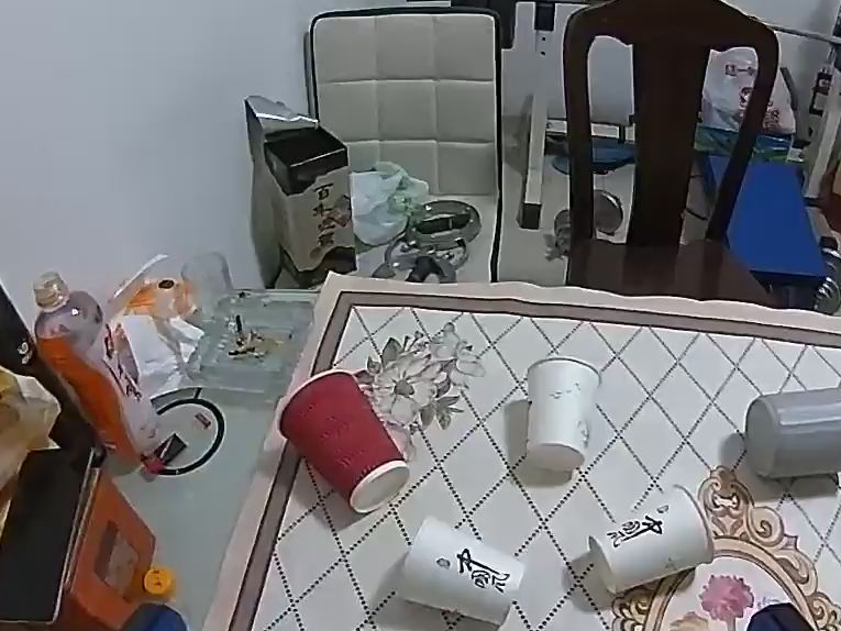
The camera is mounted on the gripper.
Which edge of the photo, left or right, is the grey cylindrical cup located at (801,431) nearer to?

right

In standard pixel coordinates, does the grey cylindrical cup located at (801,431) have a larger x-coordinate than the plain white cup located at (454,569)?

yes

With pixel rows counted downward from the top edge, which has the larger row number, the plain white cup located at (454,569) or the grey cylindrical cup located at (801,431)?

the plain white cup

